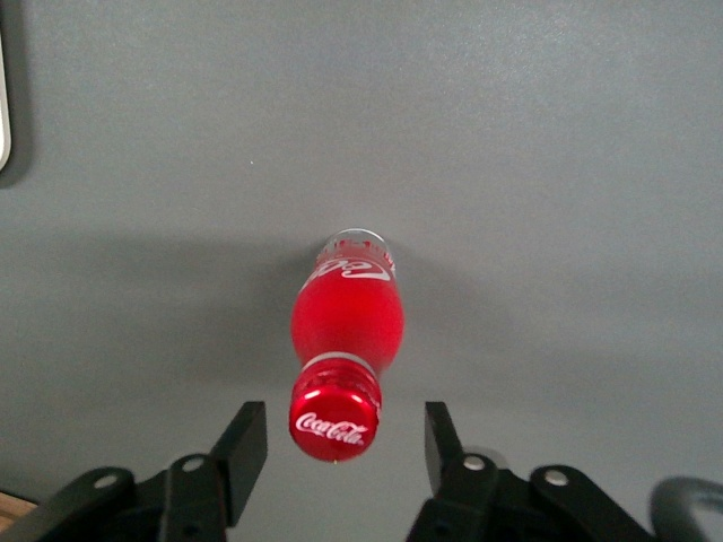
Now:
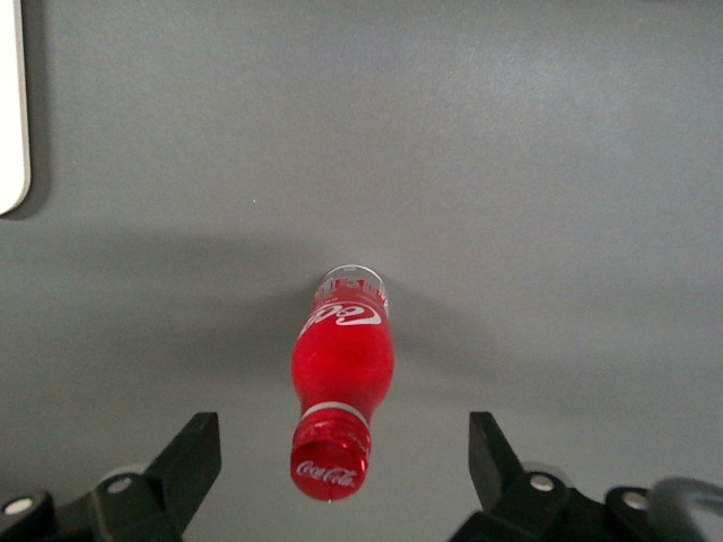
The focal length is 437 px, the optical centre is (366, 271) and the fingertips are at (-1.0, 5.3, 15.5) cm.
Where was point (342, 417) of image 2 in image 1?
[349, 367]
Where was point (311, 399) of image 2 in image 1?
[313, 350]
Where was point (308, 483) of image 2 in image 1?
[310, 440]
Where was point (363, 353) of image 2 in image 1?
[371, 306]
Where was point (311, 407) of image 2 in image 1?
[313, 357]
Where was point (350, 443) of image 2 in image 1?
[359, 394]
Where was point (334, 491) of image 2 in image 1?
[341, 450]
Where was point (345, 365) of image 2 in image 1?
[351, 315]
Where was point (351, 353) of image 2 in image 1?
[359, 305]
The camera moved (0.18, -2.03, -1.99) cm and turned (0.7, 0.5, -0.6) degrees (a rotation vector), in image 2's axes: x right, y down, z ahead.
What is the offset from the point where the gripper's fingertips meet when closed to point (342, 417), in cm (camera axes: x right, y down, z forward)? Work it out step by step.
In image 1: (349, 367)
Lens distortion: small
Corrected for the turn = (349, 367) rotated by (-0.7, -0.5, 0.6) degrees = (344, 372)
Shift in y = 372 − 417 = -45 px
Pixels from centre = 372 − 271 = 101 px
Depth = (focal length × move down − pixels from centre × move ahead) / shift = (437 × (-2.03) − 101 × (-1.99)) / (-45) = (-887.11 − (-200.99)) / (-45) = -686.12 / (-45) = 15.2 cm
Right of the camera = (x − centre x) × depth / focal length = (342 − 366) × 15.2 / 437 = -0.8 cm
Down from the camera = (y − centre y) × depth / focal length = (417 − 271) × 15.2 / 437 = 5.1 cm
From the fingertips = (right, down, depth) − fingertips = (-0.8, 5.1, 15.2) − (-1.0, 5.3, 15.5) = (0.2, -0.2, -0.3) cm
Is that point where the fingertips would close? yes
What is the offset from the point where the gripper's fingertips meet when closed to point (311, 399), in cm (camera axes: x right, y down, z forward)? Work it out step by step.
In image 1: (313, 350)
Lens distortion: small
Corrected for the turn = (313, 350) rotated by (-0.7, -0.5, 0.6) degrees = (308, 355)
Shift in y = 355 − 399 = -44 px
Pixels from centre = 355 − 271 = 84 px
Depth = (focal length × move down − pixels from centre × move ahead) / shift = (437 × (-2.03) − 84 × (-1.99)) / (-44) = (-887.11 − (-167.16)) / (-44) = -719.95 / (-44) = 16.4 cm
Right of the camera = (x − centre x) × depth / focal length = (311 − 366) × 16.4 / 437 = -2.1 cm
Down from the camera = (y − centre y) × depth / focal length = (399 − 271) × 16.4 / 437 = 4.8 cm
From the fingertips = (right, down, depth) − fingertips = (-2.1, 4.8, 16.4) − (-1.0, 5.3, 15.5) = (-1.1, -0.5, 0.9) cm
Is that point where the fingertips would close? maybe
